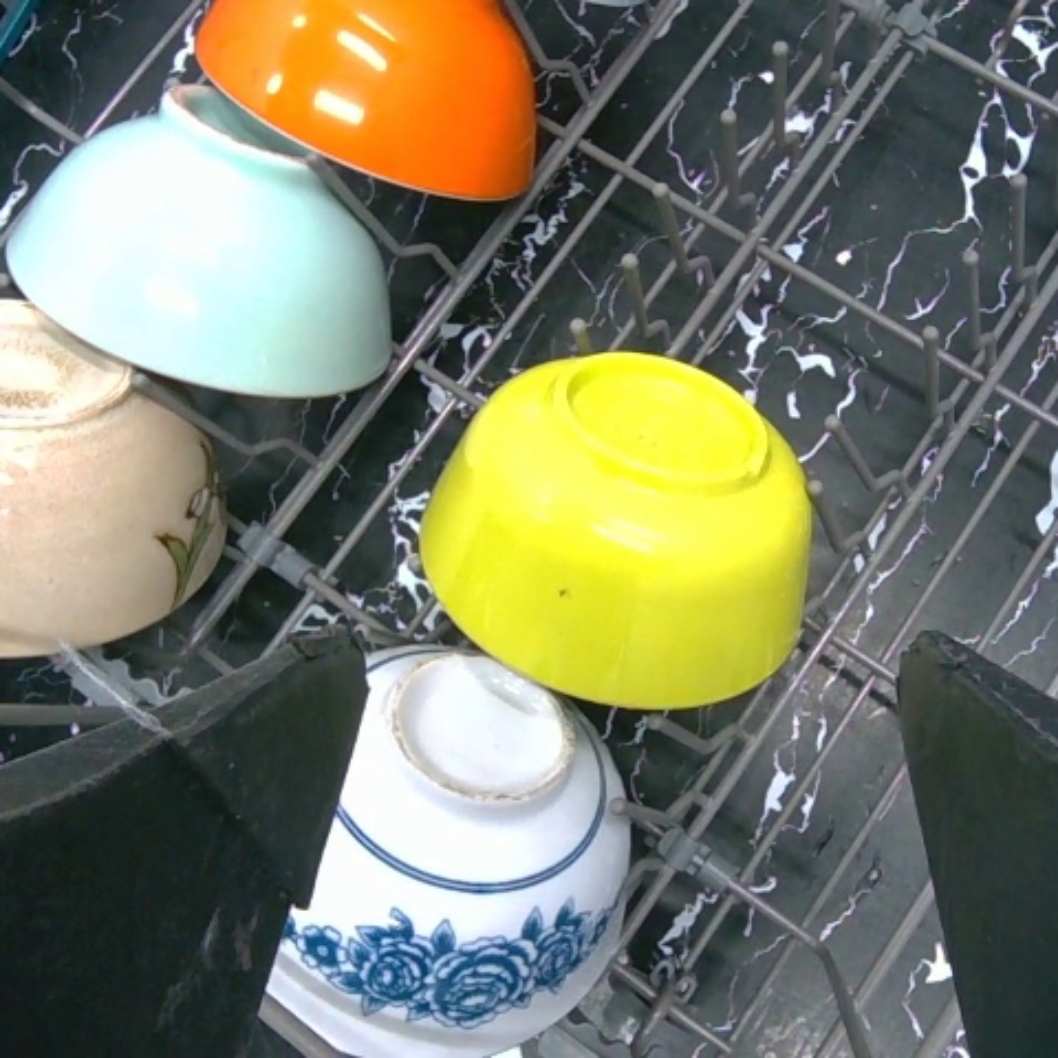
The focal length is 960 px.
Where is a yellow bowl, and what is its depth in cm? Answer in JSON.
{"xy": [616, 512], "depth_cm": 22.8}
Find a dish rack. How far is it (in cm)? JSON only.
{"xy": [668, 208], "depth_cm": 32.9}
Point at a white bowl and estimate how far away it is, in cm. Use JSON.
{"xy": [455, 935], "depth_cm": 21.6}
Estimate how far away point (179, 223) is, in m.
0.277
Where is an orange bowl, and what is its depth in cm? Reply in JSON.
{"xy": [389, 82], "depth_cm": 29.3}
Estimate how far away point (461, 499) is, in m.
0.243
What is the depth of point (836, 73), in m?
0.413
